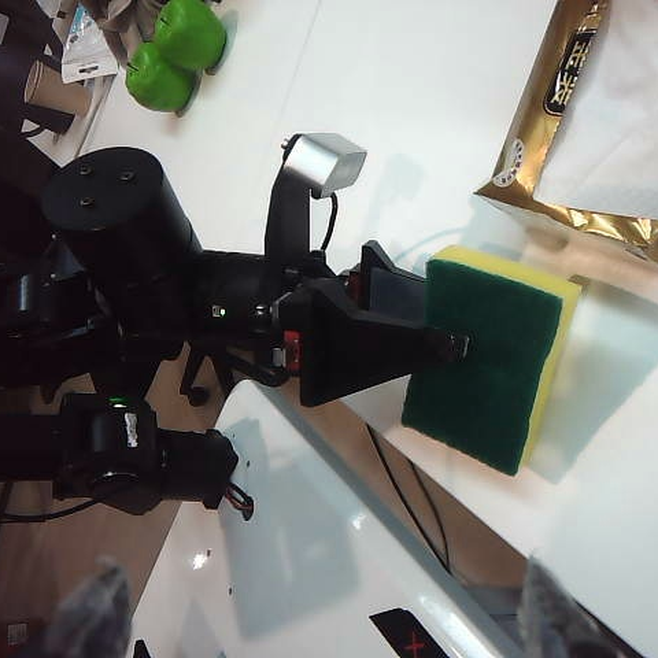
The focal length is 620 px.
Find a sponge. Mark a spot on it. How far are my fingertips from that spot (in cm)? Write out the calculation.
Where the fingertips would meet: at (329, 569), depth ≈ 9.6 cm
Sponge: at (479, 403), depth ≈ 33.3 cm
Forward = object depth − fingertip depth = 33.3 − 9.6 = 23.7 cm
Right of the fingertips ≈ 5.8 cm
Down from the fingertips ≈ 0.4 cm
Distance = √(forward² + right² + down²) = √(23.7² + 5.8² + 0.4²) = 24.4 cm
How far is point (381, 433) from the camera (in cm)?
43.3
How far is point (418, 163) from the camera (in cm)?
45.7
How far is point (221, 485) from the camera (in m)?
0.551
